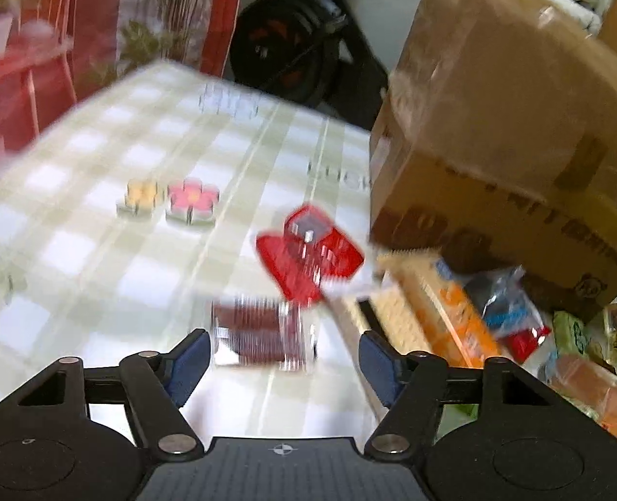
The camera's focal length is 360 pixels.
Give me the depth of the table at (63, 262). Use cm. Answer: 21 centimetres.
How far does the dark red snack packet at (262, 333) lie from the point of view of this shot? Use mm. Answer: That's 229 millimetres.
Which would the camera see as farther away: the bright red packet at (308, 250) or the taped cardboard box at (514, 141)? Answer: My answer is the bright red packet.
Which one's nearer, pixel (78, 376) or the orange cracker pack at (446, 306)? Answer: Pixel (78, 376) is closest.
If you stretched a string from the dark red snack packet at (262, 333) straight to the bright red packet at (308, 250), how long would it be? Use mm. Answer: Looks like 77 millimetres.
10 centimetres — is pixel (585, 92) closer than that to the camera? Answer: no
